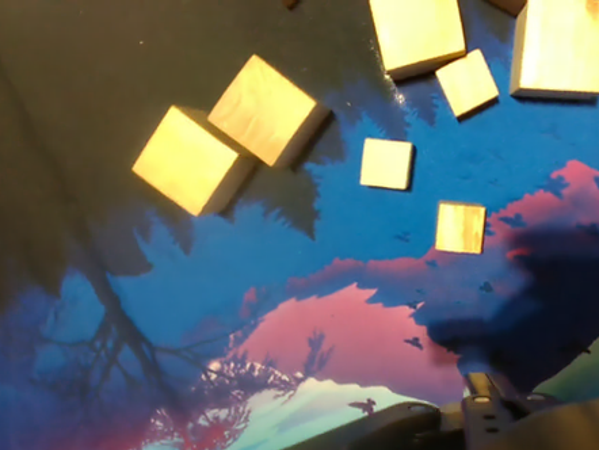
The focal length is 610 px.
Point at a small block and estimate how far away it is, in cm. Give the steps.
Location: (461, 224)
Endpoints: (437, 225), (484, 230)
Span in pixels = √((484 − 437)² + (230 − 225)²) = 47 px
True span ≈ 3.0 cm
Distance from the camera = focal length × true span / span in pixels = 610 × 3.0 / 47 = 38.9 cm
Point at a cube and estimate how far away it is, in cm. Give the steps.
Location: (193, 163)
Endpoints: (155, 133), (235, 191)
Span in pixels = √((235 − 155)² + (191 − 133)²) = 99 px
True span ≈ 6.0 cm
Distance from the camera = focal length × true span / span in pixels = 610 × 6.0 / 99 = 37.0 cm
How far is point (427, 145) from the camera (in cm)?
41.1
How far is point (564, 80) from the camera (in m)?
0.351
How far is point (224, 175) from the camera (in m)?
0.379
